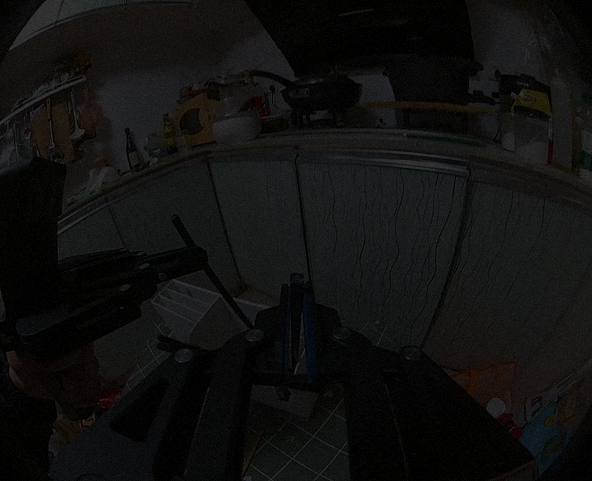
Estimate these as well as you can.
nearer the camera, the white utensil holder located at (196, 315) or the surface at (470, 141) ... The white utensil holder located at (196, 315).
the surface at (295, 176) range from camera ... 635 mm.
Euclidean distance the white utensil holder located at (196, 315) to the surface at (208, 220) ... 746 mm.
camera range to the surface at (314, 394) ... 270 mm.
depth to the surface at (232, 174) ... 802 mm.
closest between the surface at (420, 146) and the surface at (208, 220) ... The surface at (420, 146).
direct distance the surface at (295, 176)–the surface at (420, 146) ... 354 mm.
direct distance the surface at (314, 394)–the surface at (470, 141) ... 590 mm.
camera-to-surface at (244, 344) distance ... 73 mm.
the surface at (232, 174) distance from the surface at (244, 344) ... 804 mm.
